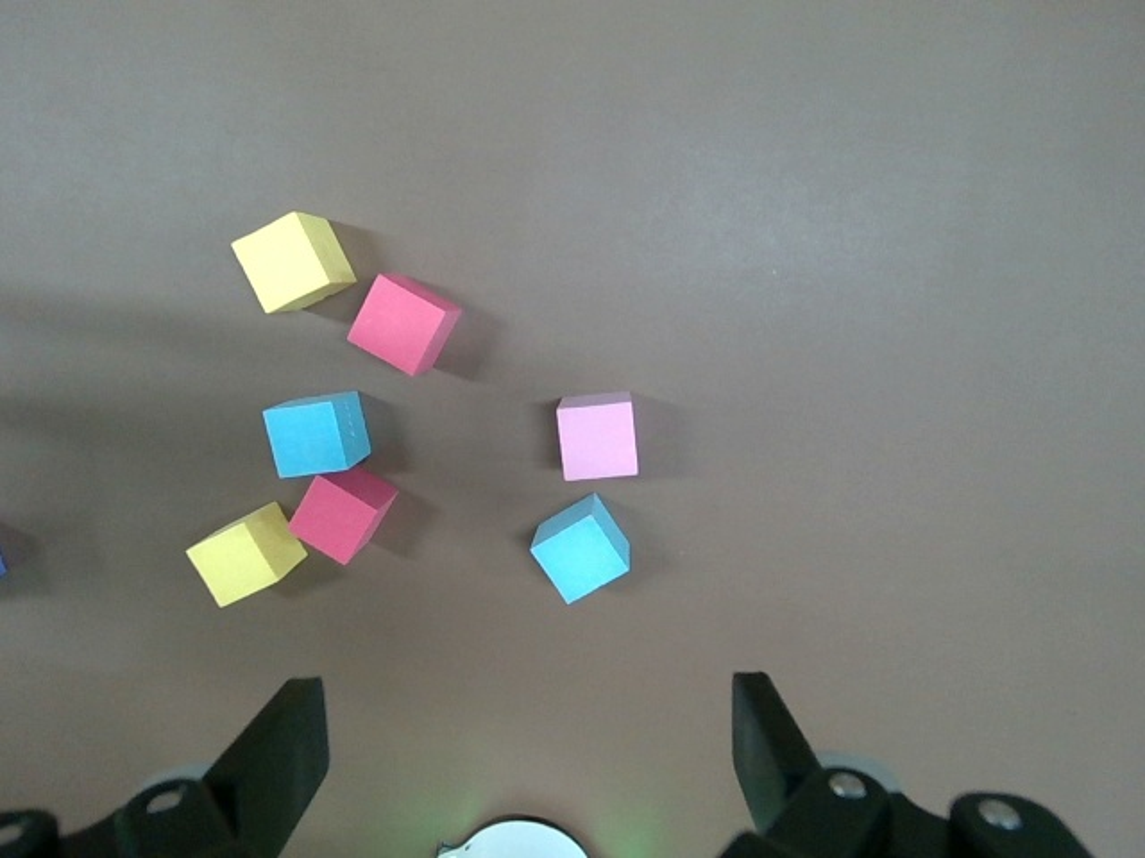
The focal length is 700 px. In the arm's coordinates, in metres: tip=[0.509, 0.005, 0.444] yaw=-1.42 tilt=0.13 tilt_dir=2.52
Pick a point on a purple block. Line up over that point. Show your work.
Purple block: at (594, 424)
Where the gripper would land: (603, 403)
Gap right in the image: about -0.007 m
Gap up in the image: about -0.016 m
Image right, in the arm's axes = (cos(yaw), sin(yaw)) = (cos(-1.42), sin(-1.42)) = (0.150, -0.989)
Image up, in the arm's axes = (-sin(yaw), cos(yaw)) = (0.989, 0.150)
Move = gap right * image right + gap up * image up = -0.007 * (0.150, -0.989) + (-0.016) * (0.989, 0.150) = (-0.017, 0.005) m
Target = tip + move = (0.509, 0.005) + (-0.017, 0.005) = (0.492, 0.010) m
Distance to move = sqrt((-0.017)^2 + 0.005^2) = 0.018 m
Already lined up (within 0.02 m)? 0.018 < 0.02, so yes
